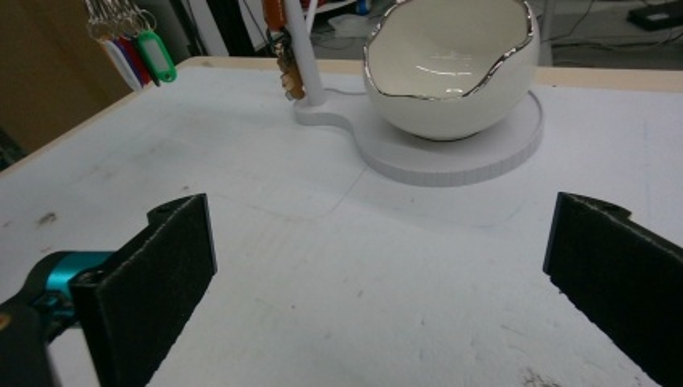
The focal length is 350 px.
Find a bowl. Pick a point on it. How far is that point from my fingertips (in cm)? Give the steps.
Where the fingertips would meet: pixel (369, 213), depth ≈ 11.2 cm
Bowl: pixel (451, 50), depth ≈ 31.7 cm
Forward = object depth − fingertip depth = 31.7 − 11.2 = 20.5 cm
Right of the fingertips ≈ 9.1 cm
Down from the fingertips ≈ -13.5 cm
Total distance = √(forward² + right² + down²) = √(20.5² + 9.1² + (-13.5)²) = 26.2 cm
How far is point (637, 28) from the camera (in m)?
1.66
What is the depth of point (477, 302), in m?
0.21
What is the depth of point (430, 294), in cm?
21.5
